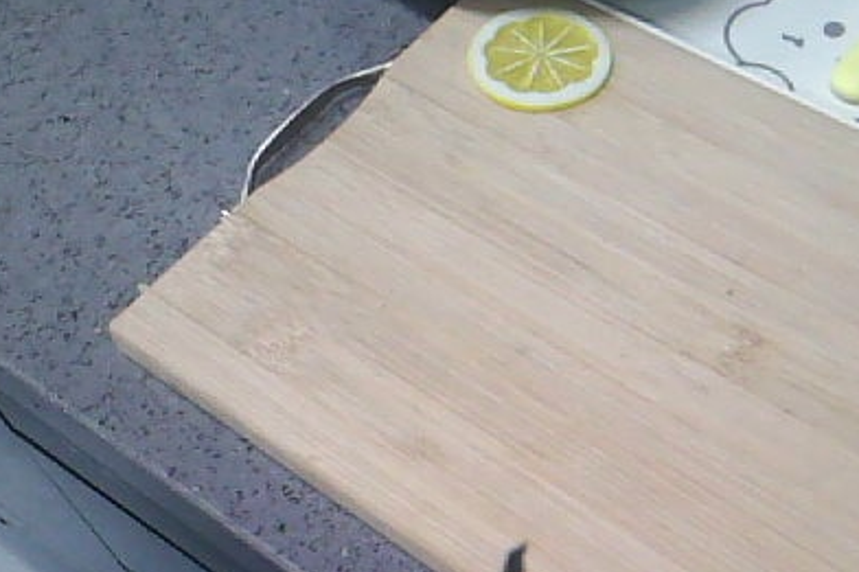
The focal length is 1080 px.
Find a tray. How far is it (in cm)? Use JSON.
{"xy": [779, 1], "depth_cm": 48.2}
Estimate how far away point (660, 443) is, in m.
0.355
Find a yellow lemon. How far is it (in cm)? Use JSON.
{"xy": [535, 60], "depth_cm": 44.1}
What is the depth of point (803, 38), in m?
0.470
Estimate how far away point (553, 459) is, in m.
0.352
